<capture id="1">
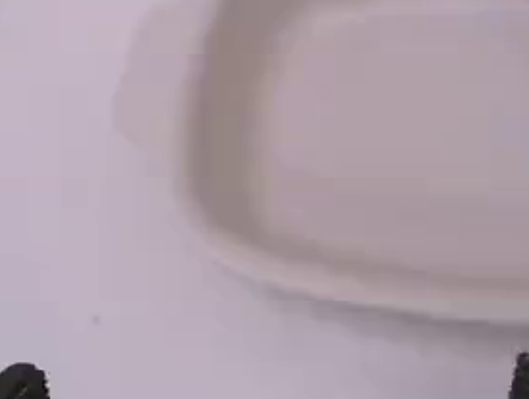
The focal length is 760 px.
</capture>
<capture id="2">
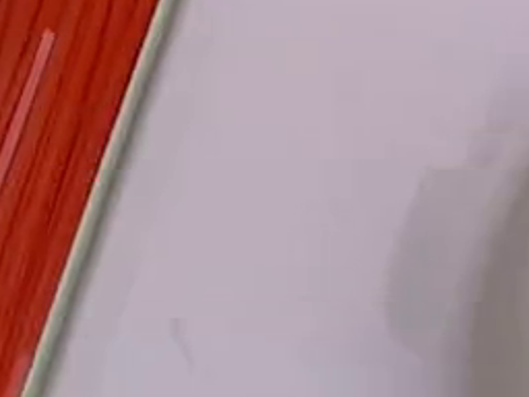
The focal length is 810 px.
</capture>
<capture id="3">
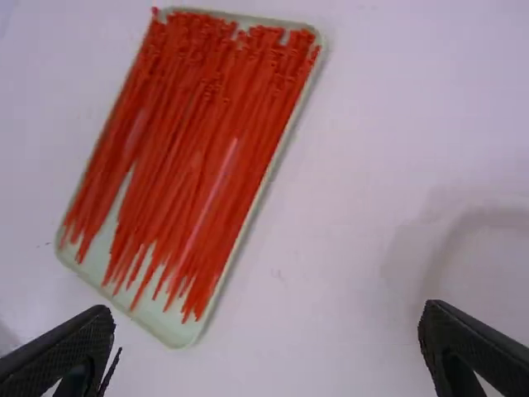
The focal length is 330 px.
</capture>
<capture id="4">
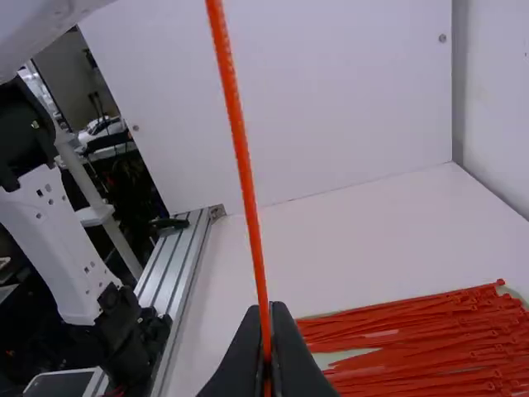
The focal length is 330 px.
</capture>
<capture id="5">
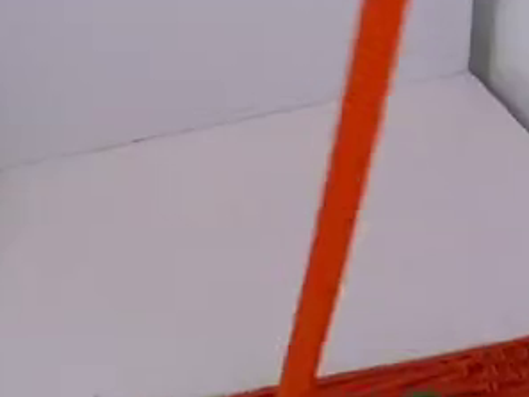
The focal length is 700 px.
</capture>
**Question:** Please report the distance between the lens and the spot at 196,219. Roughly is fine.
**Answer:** Estimated at 739 mm.

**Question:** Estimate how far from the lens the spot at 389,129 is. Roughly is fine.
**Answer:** 836 mm or so.

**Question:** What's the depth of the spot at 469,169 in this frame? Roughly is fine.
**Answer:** 765 mm or so.

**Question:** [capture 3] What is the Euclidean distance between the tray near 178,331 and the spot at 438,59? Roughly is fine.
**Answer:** Best guess: 374 mm.

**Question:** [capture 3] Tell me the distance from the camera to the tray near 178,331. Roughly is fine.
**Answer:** Depth: 347 mm.

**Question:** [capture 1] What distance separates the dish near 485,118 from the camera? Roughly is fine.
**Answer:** Maybe 270 mm.

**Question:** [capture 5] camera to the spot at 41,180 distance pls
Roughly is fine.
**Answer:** Roughly 821 mm from the viewpoint.

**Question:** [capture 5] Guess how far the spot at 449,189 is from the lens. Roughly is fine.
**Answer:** Its depth is about 741 mm.

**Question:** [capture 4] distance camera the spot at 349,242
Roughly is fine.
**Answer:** 673 mm, roughly.

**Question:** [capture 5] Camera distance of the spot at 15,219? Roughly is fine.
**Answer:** Approximately 767 mm.

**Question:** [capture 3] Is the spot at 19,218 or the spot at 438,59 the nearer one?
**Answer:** Closer: the spot at 438,59

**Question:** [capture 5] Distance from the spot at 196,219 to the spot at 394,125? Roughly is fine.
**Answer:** Looks like 267 mm.

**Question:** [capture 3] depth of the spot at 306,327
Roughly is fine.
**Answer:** It's roughly 298 mm from the lens.

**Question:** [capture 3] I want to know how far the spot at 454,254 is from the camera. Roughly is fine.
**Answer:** The depth is 261 mm.

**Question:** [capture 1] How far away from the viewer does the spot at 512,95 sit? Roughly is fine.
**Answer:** Depth: 270 mm.

